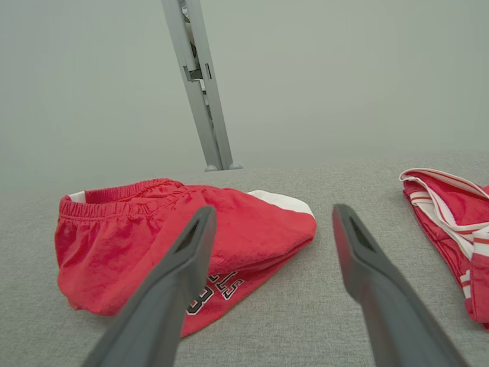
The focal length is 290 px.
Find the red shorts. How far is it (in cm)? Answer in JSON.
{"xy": [122, 223], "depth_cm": 24.8}
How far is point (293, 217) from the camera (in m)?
0.282
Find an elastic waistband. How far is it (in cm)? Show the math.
Position in the image: (109, 204)
Opposite edges: (59, 212), (187, 190)
Span in the image = √((187 − 59)² + (212 − 190)²) = 130 px
True span ≈ 11.3 cm
Distance = focal length × true span ÷ span in the image = 290 × 11.3 ÷ 130 = 25.2 cm
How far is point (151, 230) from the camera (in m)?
0.246
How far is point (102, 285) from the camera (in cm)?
22.6
